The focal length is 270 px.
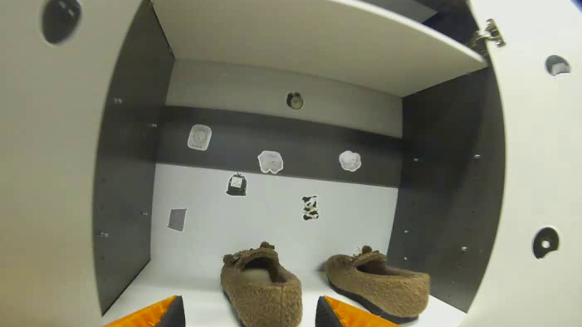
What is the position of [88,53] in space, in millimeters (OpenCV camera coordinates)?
(-129, -89, 124)

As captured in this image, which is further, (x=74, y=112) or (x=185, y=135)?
(x=185, y=135)

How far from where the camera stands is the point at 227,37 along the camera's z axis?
1.196 feet

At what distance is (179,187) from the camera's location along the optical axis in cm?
41.7

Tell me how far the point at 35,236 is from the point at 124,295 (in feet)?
0.75

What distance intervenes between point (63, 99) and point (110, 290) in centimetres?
24.4

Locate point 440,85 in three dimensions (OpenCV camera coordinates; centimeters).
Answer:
(28.6, -17.1, 42.5)

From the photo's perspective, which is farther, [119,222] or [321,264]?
[321,264]

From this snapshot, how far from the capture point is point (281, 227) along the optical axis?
0.46 meters

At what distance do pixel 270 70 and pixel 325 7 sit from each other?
0.21 metres

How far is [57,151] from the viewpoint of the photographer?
0.11 meters

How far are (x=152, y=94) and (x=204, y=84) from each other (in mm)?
122

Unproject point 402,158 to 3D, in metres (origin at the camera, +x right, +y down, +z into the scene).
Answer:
(0.235, -0.017, 0.526)

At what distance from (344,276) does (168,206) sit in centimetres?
31.7

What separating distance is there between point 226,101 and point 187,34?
6.00 inches

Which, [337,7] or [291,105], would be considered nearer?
[337,7]

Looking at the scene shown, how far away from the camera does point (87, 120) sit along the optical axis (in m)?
0.14

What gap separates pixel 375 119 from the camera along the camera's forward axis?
1.704ft

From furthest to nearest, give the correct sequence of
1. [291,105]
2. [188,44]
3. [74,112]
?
[291,105] > [188,44] > [74,112]

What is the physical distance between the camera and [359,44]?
0.36 m

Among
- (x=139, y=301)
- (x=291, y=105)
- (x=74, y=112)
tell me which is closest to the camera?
(x=74, y=112)

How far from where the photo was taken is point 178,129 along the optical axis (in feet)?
1.38

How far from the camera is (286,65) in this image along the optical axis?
462 mm
